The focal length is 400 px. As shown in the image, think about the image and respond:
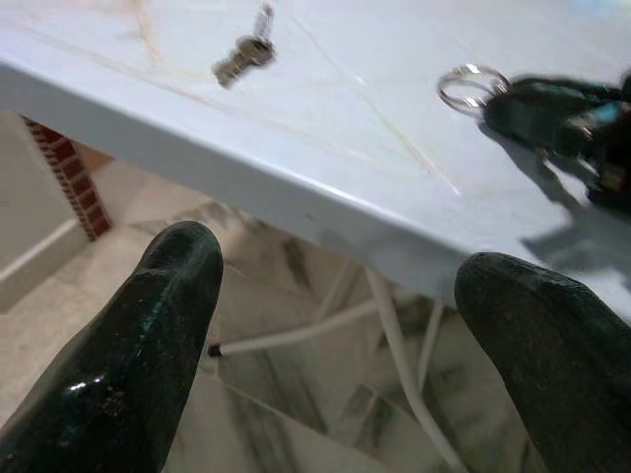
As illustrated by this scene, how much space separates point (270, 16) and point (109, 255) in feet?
2.753

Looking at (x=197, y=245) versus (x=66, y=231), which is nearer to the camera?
(x=197, y=245)

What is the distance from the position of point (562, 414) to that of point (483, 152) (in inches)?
6.72

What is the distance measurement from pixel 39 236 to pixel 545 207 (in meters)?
0.988

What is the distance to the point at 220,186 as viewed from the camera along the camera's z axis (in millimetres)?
210

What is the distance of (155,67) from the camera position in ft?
0.777

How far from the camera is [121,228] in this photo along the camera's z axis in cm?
101.1

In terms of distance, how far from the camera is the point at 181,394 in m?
0.075

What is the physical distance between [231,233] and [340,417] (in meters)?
0.511

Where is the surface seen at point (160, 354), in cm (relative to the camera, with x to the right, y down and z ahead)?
(-2.5, 1.9, 6.4)

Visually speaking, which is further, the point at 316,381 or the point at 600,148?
the point at 316,381

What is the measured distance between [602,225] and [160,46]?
0.267 m

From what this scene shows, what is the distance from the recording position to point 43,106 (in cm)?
23.4

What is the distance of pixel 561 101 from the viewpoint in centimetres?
18.8

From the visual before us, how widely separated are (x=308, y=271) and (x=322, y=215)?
0.786 m

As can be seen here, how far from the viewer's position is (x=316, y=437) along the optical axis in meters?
0.787

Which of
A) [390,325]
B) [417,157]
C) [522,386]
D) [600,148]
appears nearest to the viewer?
[522,386]

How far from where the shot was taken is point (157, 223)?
1.029m

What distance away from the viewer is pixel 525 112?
0.197 m

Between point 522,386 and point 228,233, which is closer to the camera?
point 522,386

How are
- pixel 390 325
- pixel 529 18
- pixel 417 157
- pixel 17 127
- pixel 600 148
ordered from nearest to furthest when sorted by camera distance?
pixel 600 148 → pixel 417 157 → pixel 529 18 → pixel 390 325 → pixel 17 127

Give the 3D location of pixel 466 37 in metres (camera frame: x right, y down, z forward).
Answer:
(0.113, -0.148, 0.300)

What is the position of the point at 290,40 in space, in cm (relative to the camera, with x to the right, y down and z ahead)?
(-1.8, -13.1, 27.0)
